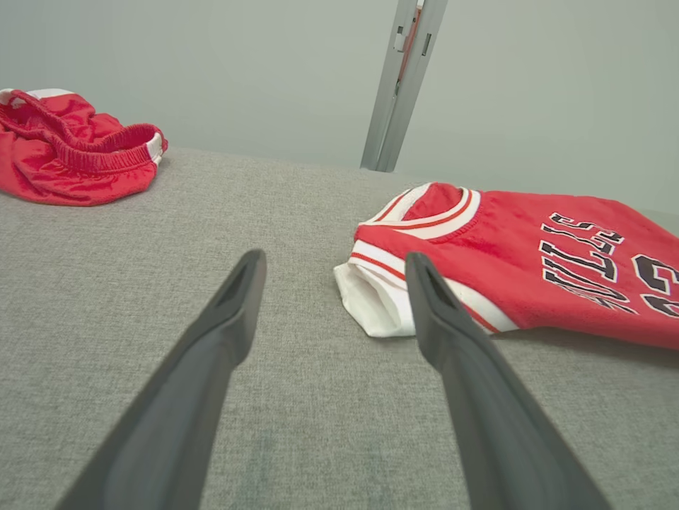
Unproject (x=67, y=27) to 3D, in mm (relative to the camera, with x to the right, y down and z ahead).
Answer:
(-440, -367, 508)

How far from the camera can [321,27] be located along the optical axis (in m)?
0.552

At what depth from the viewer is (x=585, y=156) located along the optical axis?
0.748 metres

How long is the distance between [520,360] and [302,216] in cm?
18.5

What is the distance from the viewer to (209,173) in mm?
323

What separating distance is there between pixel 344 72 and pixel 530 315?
21.11 inches

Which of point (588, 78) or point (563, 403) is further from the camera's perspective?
point (588, 78)

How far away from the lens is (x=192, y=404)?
6.2cm

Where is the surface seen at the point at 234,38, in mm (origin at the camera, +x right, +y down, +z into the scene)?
(-173, -358, 547)

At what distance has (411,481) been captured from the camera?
154 mm

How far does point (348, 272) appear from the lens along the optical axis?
222mm

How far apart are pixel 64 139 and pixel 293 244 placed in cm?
21.8

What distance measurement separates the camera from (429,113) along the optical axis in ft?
2.167

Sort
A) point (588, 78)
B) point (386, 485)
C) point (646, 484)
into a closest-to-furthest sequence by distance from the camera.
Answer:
point (386, 485)
point (646, 484)
point (588, 78)

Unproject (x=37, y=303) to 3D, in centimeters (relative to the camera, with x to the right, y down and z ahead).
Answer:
(-16.5, 2.7, 17.8)

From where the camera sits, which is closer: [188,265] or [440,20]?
[188,265]

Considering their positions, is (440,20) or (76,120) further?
(440,20)

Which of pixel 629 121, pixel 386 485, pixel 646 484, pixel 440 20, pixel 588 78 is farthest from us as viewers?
pixel 629 121

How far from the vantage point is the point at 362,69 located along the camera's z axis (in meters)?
0.598

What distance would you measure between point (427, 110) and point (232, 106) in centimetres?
36.6

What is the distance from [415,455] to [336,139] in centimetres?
60.5

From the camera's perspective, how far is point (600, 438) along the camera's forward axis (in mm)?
186

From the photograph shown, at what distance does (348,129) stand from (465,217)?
439 mm
